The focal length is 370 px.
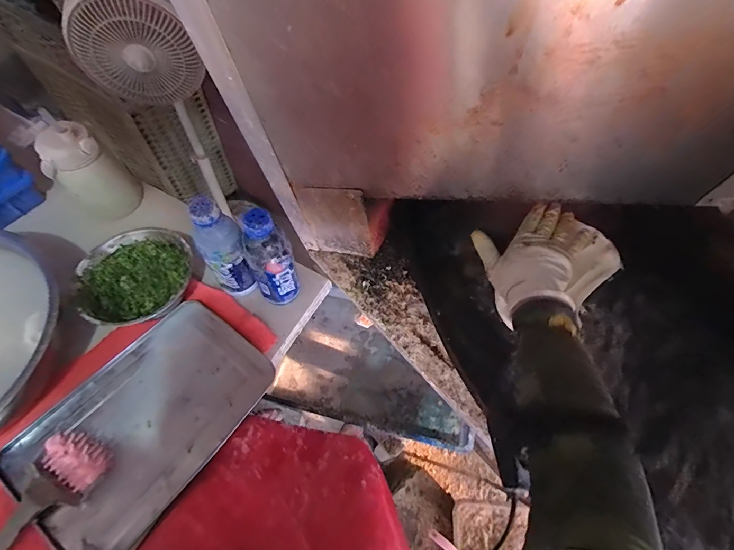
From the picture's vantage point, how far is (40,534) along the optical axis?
0.48 m

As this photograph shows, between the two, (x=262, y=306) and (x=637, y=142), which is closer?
(x=637, y=142)

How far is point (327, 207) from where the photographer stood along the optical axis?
0.50 meters

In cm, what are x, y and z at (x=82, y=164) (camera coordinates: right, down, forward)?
(-50.2, -19.5, 64.7)

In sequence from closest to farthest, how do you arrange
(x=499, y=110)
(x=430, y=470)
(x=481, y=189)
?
(x=499, y=110)
(x=481, y=189)
(x=430, y=470)

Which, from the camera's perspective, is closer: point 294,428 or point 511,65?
point 511,65

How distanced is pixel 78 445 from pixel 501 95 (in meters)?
0.67

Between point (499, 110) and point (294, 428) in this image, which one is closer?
point (499, 110)

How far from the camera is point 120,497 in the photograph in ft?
1.67

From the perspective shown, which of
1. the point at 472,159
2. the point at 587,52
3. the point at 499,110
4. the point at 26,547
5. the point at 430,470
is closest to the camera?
the point at 587,52

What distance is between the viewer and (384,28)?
0.910ft

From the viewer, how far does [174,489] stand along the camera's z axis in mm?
516

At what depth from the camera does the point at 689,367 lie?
0.44 meters

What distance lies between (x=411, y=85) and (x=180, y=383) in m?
0.55

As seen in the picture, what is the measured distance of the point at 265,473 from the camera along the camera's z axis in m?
0.56

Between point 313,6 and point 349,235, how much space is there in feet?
1.07

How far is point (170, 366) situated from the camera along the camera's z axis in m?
0.61

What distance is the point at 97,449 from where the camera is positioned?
51.4 centimetres

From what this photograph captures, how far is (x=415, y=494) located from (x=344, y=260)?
78.3 centimetres

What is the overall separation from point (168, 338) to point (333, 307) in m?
0.43

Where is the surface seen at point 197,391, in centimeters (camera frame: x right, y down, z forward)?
(-27.0, 18.6, 58.4)

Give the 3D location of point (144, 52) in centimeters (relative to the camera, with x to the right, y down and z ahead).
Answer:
(-45.8, -45.9, 75.7)

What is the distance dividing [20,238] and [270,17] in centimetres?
66.1
